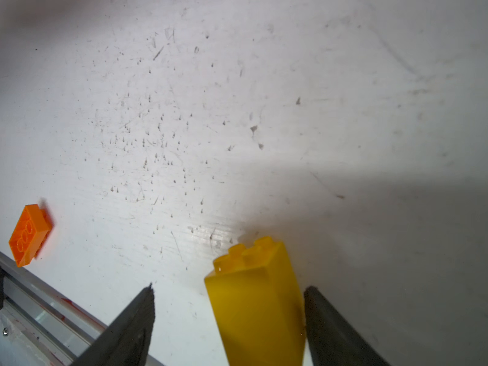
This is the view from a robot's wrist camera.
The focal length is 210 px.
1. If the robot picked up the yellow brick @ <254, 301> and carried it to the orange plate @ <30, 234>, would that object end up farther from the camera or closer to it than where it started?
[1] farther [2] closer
1
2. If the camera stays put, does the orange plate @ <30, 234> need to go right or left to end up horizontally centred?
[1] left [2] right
2
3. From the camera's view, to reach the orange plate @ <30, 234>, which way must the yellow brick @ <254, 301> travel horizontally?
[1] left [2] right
1
